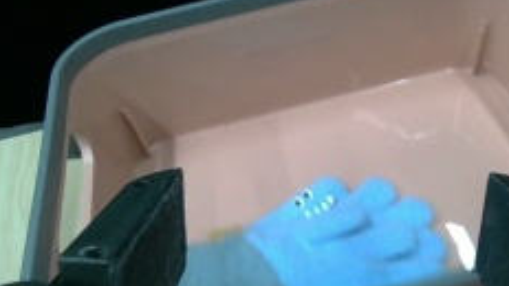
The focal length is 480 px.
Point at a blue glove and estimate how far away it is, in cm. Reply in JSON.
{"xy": [349, 243], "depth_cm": 25.5}
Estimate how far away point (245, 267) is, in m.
0.253
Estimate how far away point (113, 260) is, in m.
0.066
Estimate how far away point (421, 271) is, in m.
0.243
